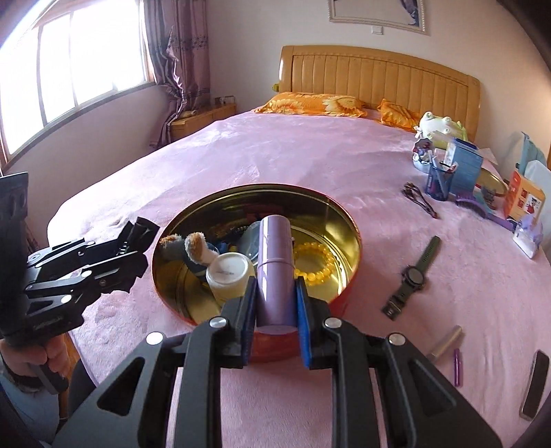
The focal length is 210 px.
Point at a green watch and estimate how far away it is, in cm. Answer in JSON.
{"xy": [414, 274], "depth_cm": 29.3}
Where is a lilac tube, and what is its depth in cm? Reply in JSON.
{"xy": [276, 299], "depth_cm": 10.6}
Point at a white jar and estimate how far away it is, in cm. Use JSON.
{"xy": [228, 274], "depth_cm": 23.6}
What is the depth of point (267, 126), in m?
1.041
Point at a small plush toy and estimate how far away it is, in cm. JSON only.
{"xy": [429, 123], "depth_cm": 82.6}
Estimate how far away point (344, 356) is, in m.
0.058
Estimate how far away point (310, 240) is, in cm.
35.9
